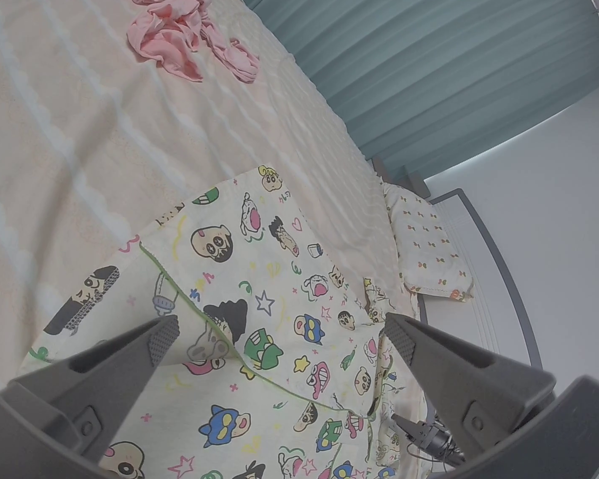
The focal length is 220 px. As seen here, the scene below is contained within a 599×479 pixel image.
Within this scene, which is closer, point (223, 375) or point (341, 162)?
point (223, 375)

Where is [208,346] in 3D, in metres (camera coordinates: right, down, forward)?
(-0.075, 0.093, 0.169)

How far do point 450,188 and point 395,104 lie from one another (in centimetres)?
66.7

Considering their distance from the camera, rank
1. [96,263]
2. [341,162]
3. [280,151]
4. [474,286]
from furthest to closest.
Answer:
[474,286]
[341,162]
[280,151]
[96,263]

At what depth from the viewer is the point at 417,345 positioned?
2.88 inches

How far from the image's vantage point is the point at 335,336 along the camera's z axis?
1.045ft

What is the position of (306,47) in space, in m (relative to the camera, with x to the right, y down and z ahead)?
(0.066, -1.130, 1.004)

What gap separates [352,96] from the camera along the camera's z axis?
1.20 meters

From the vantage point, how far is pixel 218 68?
0.33 m

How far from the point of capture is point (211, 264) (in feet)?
0.62

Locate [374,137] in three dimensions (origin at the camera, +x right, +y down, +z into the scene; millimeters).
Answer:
(525, -686, 1367)

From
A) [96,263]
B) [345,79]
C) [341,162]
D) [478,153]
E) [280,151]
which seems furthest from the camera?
[478,153]

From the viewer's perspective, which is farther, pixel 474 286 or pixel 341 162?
pixel 474 286

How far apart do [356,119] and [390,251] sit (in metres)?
0.97

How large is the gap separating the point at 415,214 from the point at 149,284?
3.835 ft

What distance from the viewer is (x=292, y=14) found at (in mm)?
860

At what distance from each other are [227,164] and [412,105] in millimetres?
1436

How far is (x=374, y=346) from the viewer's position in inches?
15.46

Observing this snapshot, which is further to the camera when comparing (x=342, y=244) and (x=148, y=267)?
(x=342, y=244)

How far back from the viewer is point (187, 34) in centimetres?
24.1

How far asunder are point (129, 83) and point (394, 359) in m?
0.69

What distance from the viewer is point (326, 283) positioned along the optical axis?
0.35 meters

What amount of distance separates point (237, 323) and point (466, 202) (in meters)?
1.46
